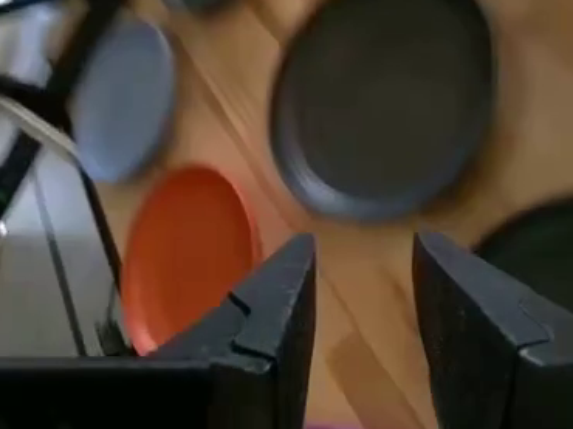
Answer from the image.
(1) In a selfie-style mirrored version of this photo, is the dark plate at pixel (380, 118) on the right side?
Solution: no
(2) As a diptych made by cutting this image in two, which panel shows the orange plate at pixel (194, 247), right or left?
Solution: left
